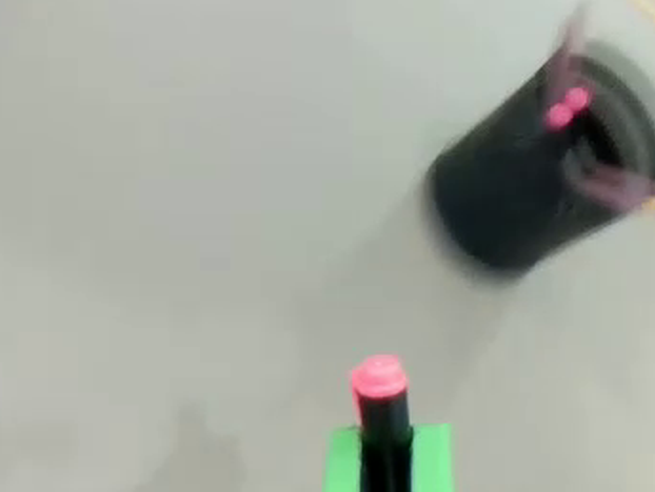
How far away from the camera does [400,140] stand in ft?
1.228

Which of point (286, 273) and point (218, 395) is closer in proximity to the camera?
point (218, 395)

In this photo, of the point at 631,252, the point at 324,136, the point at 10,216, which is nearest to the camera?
the point at 10,216

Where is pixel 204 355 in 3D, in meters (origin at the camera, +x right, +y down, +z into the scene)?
(-0.054, 0.047, 0.297)

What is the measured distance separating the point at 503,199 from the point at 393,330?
3.27 inches

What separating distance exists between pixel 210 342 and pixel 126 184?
8.2 cm

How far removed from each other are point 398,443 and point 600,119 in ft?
0.825

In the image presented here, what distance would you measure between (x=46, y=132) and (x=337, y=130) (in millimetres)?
148

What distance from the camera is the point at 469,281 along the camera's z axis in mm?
361

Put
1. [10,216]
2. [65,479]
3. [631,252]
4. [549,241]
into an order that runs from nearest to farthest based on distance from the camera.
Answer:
[65,479], [10,216], [549,241], [631,252]

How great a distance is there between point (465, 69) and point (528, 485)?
246 millimetres

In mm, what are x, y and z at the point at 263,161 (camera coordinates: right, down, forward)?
(-32, -42, 338)

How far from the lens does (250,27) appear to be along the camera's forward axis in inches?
14.21

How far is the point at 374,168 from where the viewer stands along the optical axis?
362 millimetres

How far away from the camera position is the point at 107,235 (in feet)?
0.976

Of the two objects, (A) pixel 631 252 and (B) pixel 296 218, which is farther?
(A) pixel 631 252

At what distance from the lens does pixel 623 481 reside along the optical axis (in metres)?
0.356

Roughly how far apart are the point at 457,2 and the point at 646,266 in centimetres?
21.2

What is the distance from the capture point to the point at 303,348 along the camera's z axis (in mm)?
315

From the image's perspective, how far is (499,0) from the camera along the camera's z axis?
1.461ft

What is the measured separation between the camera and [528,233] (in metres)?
0.320

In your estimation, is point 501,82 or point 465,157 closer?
point 465,157

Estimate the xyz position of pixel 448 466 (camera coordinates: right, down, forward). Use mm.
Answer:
(23, 42, 126)
